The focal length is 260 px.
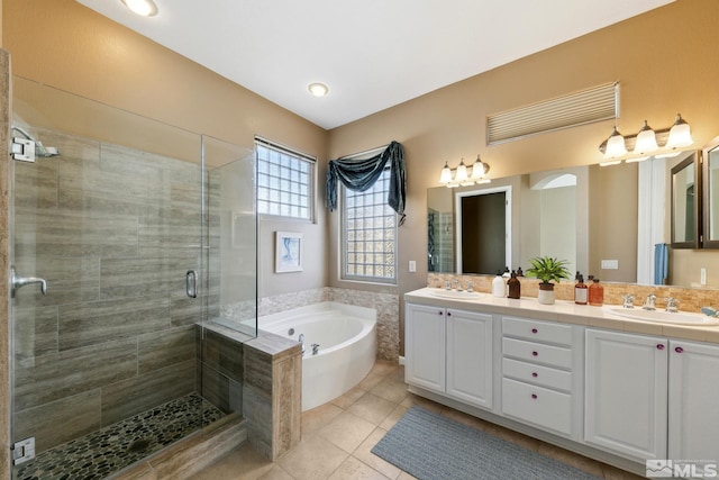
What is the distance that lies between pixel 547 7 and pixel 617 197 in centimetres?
138

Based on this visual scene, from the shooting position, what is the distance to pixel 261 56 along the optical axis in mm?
2150

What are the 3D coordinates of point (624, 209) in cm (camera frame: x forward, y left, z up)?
(185, -188, 22)

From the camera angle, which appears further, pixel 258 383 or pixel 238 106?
pixel 238 106

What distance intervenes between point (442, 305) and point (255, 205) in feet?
5.70

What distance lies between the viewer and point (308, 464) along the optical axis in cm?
157

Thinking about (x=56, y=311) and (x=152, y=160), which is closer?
(x=56, y=311)

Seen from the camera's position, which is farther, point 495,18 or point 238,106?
point 238,106

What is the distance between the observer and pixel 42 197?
1.57 metres

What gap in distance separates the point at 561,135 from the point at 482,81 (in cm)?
85

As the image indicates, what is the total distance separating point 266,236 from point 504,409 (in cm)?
254

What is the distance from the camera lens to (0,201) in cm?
80

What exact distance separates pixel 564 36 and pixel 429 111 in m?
1.12

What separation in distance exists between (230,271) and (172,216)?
2.10 feet

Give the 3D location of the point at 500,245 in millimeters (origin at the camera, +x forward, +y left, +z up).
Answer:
(2336, -1267, -50)

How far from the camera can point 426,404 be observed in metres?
2.17

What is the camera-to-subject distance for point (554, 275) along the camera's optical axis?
1.95m

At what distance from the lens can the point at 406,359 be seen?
2268 mm

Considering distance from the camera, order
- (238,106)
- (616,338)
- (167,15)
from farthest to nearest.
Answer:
1. (238,106)
2. (167,15)
3. (616,338)

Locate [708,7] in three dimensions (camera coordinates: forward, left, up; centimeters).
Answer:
(162, -217, 144)

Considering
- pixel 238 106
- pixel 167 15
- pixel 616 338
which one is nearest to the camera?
pixel 616 338

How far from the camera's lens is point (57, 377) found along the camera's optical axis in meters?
1.63

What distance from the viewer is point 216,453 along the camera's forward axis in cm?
160
